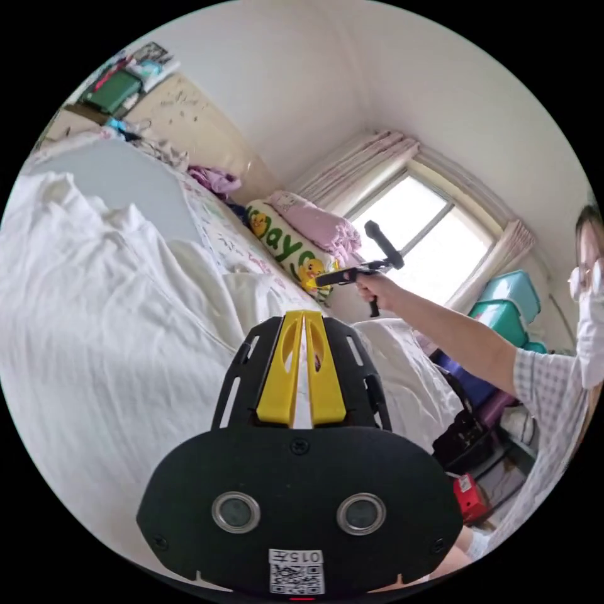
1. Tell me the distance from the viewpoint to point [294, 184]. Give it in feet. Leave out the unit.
7.0
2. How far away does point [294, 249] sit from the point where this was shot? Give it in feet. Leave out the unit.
4.1
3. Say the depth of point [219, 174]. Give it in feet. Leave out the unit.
4.3
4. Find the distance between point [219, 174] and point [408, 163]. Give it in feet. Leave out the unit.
8.5
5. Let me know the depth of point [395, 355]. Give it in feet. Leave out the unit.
1.4
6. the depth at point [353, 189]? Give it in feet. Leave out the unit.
5.9
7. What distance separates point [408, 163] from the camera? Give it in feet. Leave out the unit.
6.0
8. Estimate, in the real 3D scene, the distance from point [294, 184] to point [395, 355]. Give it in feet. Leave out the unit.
8.4
